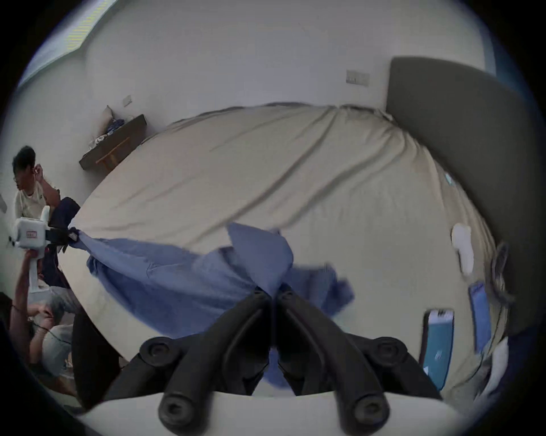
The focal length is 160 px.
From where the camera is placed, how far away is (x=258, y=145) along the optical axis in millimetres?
556

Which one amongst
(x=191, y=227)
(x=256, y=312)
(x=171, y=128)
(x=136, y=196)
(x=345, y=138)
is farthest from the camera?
(x=171, y=128)

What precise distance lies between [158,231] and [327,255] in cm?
37.8

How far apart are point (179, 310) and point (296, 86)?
137.5cm

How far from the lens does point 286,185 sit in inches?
15.14

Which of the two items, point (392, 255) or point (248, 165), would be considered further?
point (248, 165)

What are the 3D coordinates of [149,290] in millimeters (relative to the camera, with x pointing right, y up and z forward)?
(-230, -135, 224)

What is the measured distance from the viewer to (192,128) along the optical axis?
0.886 metres

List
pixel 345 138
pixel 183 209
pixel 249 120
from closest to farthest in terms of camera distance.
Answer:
pixel 183 209 → pixel 345 138 → pixel 249 120

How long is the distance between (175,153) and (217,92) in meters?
0.823

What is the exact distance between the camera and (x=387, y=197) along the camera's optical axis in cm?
32.8

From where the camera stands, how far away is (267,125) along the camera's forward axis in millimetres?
705

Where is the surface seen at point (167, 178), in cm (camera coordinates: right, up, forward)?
(-37.7, 14.2, 48.9)

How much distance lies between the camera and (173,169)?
52.7 centimetres

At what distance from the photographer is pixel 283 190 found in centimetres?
37.3

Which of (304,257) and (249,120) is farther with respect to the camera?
(249,120)

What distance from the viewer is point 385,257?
23.9 cm

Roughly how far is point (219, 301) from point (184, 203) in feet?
0.920

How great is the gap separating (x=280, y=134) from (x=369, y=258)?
1.875 feet

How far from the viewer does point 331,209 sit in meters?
0.322

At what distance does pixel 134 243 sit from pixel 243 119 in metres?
0.865

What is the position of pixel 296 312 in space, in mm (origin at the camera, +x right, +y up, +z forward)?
(12, -48, 73)

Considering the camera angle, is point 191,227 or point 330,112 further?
point 330,112
